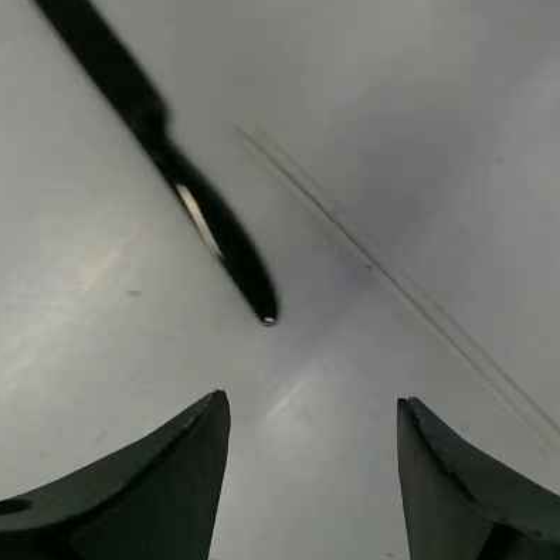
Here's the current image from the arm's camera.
Prompt: What advance is still needed to bring the fingertips level with the knife, in m? Tell me briefly.
Response: 0.160m ahead.

Prompt: How far do the fingertips need to slide left or right to match up with the knife, in m? Tell me briefly.
Response: Maybe 0.101m to the left.

